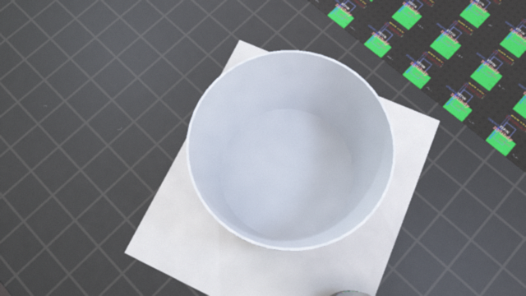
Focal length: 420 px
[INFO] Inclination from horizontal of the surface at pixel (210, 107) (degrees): 86 degrees
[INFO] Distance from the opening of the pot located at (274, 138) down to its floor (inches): 4.2 inches
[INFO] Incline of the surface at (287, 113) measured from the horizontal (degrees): 0 degrees
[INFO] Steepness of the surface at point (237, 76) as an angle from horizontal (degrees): 87 degrees
